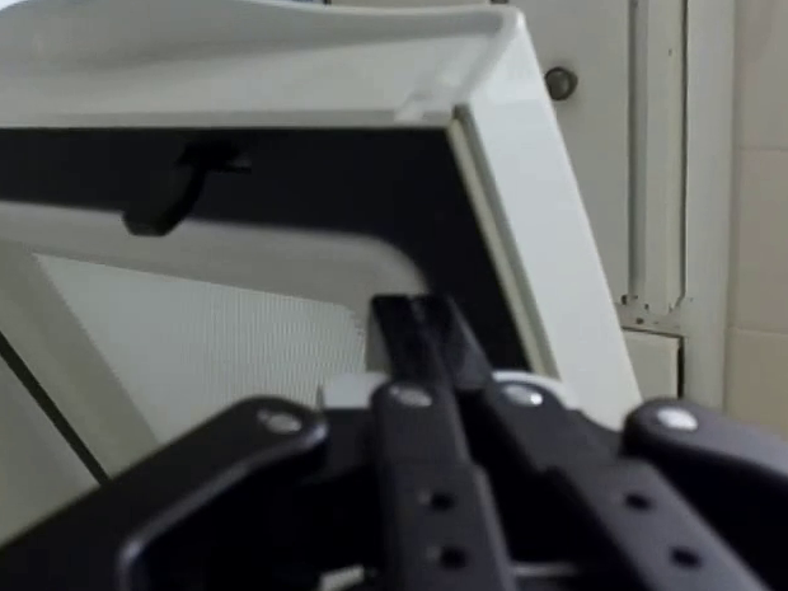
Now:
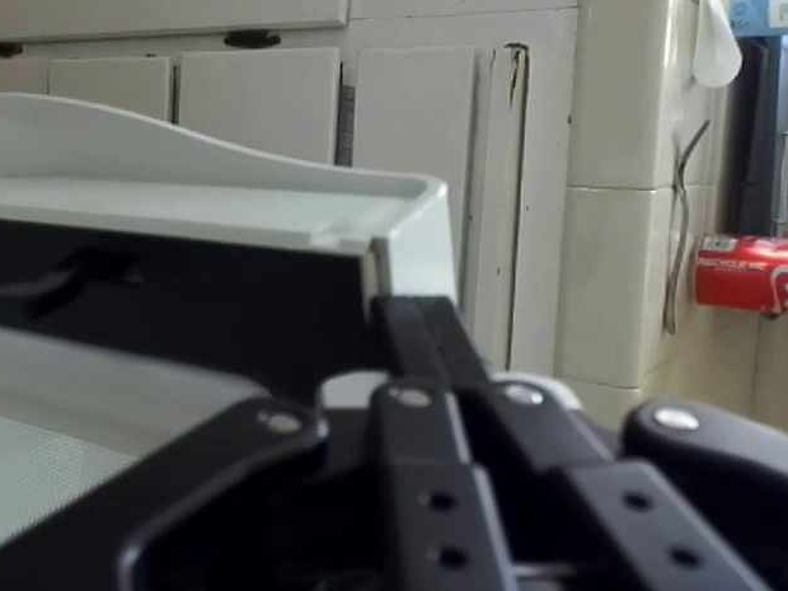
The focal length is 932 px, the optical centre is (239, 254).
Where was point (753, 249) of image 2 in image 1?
out of view
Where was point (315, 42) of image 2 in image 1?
out of view
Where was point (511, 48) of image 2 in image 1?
out of view
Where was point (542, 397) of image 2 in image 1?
on the gripper
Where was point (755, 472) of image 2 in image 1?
on the gripper
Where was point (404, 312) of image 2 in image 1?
on the gripper
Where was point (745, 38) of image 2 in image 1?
out of view
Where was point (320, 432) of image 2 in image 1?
on the gripper
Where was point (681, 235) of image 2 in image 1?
out of view
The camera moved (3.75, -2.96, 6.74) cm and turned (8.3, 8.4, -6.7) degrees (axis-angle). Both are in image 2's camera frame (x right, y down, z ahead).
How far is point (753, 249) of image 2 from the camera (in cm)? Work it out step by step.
In image 1: out of view, so can't triangulate
Depth by eye ~ 78.7 cm
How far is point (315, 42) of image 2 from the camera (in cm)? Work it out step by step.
In image 1: out of view, so can't triangulate
Depth by eye ~ 91.1 cm
